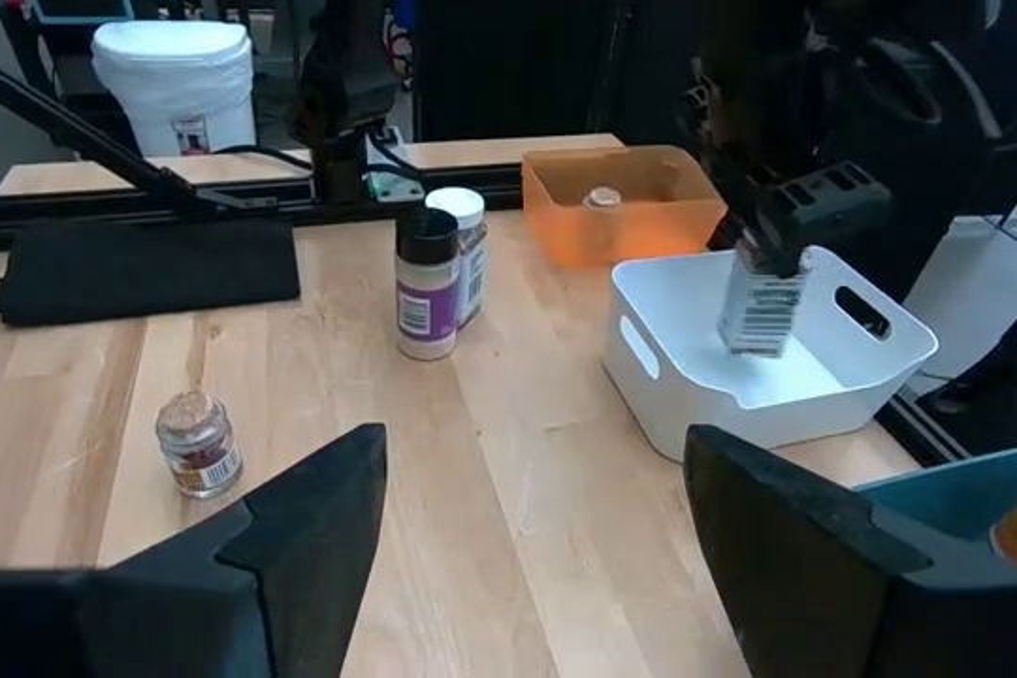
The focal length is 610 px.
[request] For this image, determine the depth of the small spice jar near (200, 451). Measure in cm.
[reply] Maybe 34.7 cm.
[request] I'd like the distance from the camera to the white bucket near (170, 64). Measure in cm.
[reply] About 181.0 cm from the camera.
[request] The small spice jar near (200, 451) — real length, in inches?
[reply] Estimated 2.6 in.
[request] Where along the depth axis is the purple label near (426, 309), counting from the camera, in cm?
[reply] The camera is 45.0 cm from the purple label near (426, 309).
